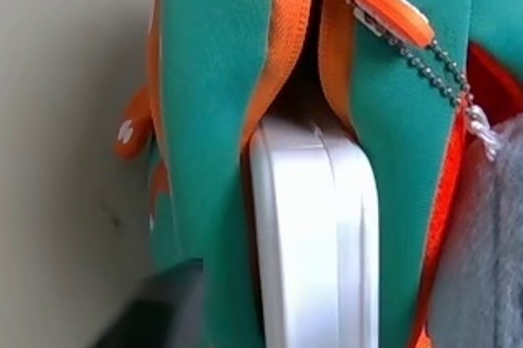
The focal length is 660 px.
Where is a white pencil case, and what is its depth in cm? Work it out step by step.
Position in the image: (320, 272)
Endpoints: (258, 267), (379, 257)
Size in the image = √((379 − 258)² + (267 − 257)²) = 121 px
Physical size ≈ 3.2 cm
Distance = focal length × physical size / size in the image = 660 × 3.2 / 121 = 17.5 cm
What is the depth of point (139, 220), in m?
0.37
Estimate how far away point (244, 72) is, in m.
0.16
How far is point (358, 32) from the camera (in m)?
0.16
